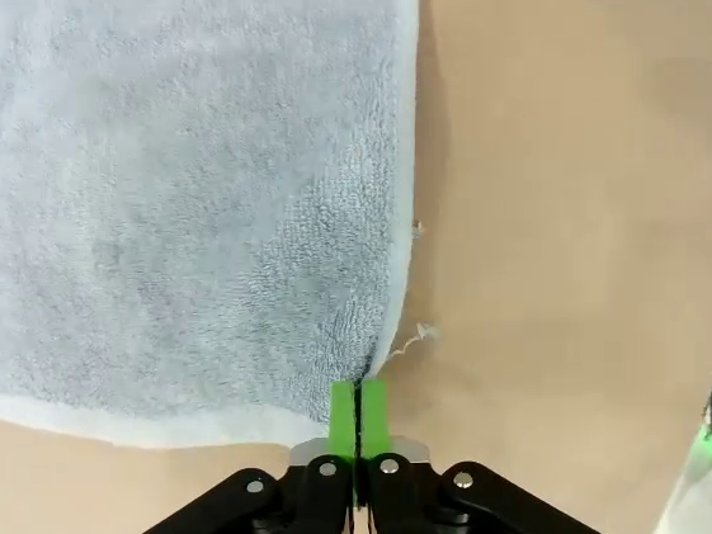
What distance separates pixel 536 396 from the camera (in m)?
0.18

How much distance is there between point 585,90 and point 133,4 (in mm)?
172

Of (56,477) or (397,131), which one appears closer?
(397,131)

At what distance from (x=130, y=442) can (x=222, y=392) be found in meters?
0.07

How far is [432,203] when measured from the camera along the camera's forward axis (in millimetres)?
160

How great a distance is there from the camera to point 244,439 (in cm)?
19.3

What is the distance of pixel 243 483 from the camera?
9.6 cm

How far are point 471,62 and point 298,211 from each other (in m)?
0.08

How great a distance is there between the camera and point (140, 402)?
19.1 centimetres

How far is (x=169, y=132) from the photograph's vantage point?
0.16m

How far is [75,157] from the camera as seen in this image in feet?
0.53

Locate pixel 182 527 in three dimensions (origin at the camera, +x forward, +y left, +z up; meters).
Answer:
(0.082, 0.037, -0.054)

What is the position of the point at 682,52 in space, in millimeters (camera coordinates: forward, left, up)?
(135, -128, 87)

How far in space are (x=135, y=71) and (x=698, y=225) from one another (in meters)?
0.23

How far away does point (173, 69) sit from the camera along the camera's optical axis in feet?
0.49

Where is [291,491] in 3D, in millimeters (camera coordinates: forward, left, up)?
(100, 15, -53)

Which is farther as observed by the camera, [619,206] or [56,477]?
[56,477]

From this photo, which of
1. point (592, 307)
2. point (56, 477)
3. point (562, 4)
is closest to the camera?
point (562, 4)

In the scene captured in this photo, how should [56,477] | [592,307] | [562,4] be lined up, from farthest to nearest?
[56,477], [592,307], [562,4]

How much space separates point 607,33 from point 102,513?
34.7 cm

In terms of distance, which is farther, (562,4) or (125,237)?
(125,237)

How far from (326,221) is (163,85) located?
8.1 centimetres

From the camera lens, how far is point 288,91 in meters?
0.15
